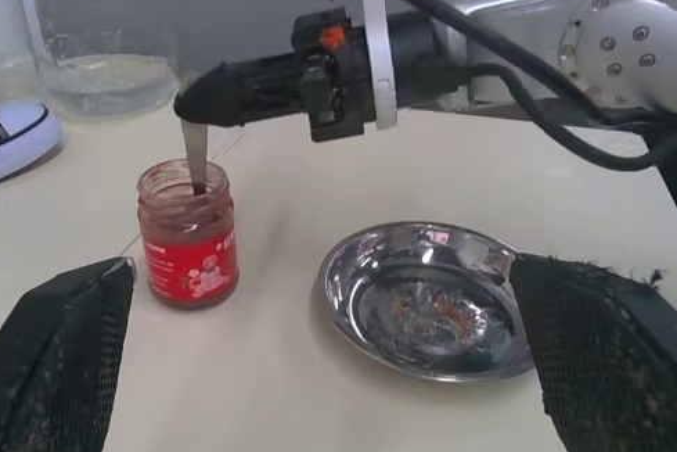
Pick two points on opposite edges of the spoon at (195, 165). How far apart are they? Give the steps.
Actual size ≈ 3.6 cm
Edge pixels: (195, 124), (195, 189)
Size in pixels = 189 − 124 = 65 px
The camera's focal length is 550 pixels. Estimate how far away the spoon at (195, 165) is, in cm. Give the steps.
Distance from the camera = focal length × actual size ÷ size in pixels = 550 × 3.6 ÷ 65 = 30.5 cm
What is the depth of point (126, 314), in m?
0.10
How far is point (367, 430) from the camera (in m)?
0.26
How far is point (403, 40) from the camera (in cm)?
24.0
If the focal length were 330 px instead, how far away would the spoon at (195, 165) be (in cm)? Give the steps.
Distance from the camera = focal length × actual size ÷ size in pixels = 330 × 3.6 ÷ 65 = 18.3 cm
